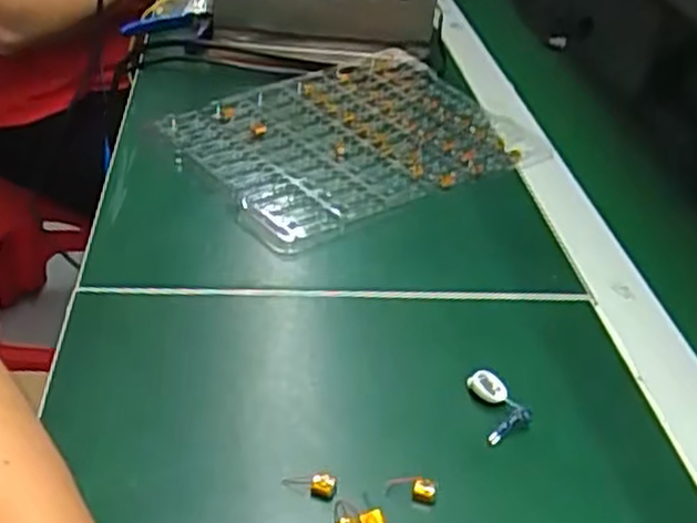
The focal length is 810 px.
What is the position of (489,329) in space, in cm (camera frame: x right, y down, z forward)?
(7.8, 3.8, 45.0)

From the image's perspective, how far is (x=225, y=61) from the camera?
71.5 cm

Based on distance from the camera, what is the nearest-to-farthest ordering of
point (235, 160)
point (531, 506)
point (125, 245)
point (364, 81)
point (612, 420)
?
1. point (531, 506)
2. point (612, 420)
3. point (125, 245)
4. point (235, 160)
5. point (364, 81)

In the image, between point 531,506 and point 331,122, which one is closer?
point 531,506

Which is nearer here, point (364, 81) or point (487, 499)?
point (487, 499)

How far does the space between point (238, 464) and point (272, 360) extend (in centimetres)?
7.0

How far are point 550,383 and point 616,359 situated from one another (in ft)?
0.161

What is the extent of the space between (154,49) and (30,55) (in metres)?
0.228

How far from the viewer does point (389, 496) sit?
1.145 feet

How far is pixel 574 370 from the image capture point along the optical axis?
1.397 ft

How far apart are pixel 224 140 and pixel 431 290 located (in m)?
0.217

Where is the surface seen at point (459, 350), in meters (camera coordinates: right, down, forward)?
(0.059, 0.047, 0.431)

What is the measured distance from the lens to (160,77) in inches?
27.65

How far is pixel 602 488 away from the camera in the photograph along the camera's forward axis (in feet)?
1.198

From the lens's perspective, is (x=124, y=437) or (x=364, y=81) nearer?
(x=124, y=437)

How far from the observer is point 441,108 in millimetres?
663

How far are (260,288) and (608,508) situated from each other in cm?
21.3

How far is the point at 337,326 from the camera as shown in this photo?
44.0 cm

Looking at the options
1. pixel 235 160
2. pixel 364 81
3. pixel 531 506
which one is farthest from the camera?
pixel 364 81

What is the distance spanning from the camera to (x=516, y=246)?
0.500 m

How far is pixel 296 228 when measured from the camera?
1.664ft

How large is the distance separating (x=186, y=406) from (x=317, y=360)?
0.238ft

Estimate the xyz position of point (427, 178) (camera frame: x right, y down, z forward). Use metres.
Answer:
(0.056, -0.059, 0.579)
